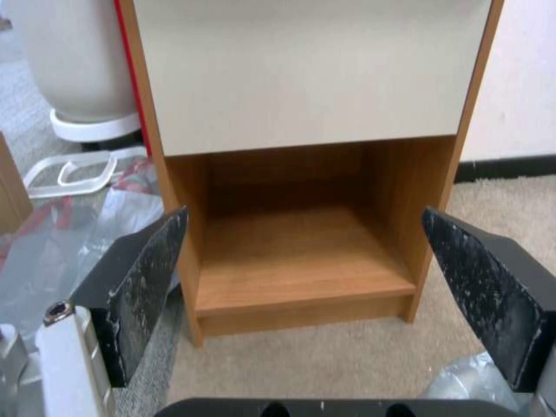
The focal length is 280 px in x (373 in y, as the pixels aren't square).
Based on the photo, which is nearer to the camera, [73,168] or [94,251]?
[94,251]

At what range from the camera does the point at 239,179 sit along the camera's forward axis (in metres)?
0.69

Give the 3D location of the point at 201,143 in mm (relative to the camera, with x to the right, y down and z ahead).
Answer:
(-88, -55, 326)

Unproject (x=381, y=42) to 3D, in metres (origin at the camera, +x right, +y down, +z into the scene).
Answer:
(0.110, -0.131, 0.298)

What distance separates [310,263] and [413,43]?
1.017 feet

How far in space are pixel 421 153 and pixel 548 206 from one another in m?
0.57

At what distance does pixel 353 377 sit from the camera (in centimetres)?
44.3

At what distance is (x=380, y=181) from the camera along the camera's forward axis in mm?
599

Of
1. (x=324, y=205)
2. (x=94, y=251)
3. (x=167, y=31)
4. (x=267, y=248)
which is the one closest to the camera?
(x=167, y=31)

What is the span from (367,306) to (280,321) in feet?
0.51

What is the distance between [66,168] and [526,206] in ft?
4.29

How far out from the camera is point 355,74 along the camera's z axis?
0.31 metres

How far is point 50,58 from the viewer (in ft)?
2.57

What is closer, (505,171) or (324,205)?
(324,205)

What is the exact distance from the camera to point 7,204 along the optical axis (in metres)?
0.67

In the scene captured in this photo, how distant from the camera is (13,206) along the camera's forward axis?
2.200 feet

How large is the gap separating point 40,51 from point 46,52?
15 millimetres

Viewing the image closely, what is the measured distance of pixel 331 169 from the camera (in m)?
0.71

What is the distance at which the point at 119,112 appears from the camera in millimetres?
890

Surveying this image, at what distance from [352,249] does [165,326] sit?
36.0cm

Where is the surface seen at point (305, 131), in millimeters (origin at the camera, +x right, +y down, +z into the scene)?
(32, -67, 333)

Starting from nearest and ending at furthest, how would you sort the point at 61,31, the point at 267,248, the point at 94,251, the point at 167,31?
1. the point at 167,31
2. the point at 94,251
3. the point at 267,248
4. the point at 61,31

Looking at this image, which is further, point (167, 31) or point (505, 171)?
point (505, 171)
